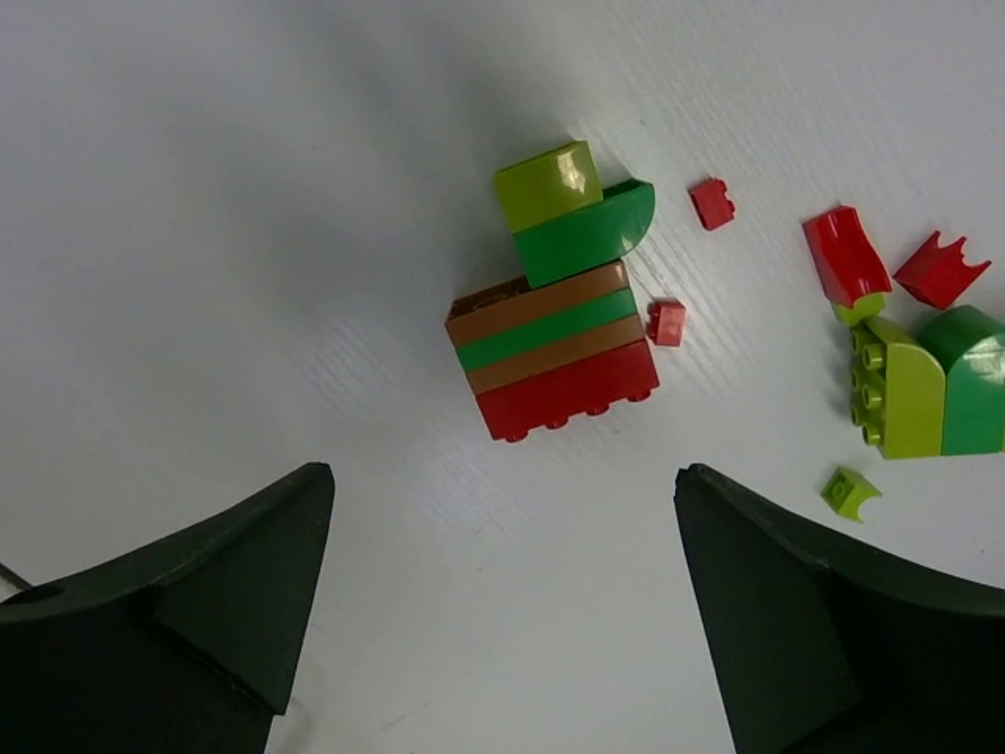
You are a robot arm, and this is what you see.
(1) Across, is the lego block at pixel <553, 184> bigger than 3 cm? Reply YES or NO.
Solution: NO
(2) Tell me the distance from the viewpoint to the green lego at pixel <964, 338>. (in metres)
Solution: Somewhere near 0.218 m.
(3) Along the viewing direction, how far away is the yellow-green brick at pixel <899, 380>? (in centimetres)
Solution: That's 22.0 cm.
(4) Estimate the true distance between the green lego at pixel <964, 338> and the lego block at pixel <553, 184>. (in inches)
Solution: Around 6.2 in.
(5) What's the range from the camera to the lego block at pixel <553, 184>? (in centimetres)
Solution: It's about 19.3 cm away.
